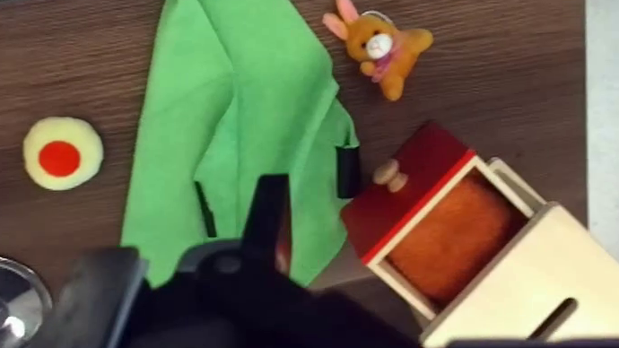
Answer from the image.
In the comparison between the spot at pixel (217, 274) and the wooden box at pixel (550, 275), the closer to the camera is the spot at pixel (217, 274).
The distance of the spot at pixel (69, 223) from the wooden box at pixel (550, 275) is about 367 mm.
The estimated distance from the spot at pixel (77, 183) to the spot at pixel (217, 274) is 406 mm.
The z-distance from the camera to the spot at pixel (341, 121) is 520 mm.
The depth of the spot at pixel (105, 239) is 537 mm.
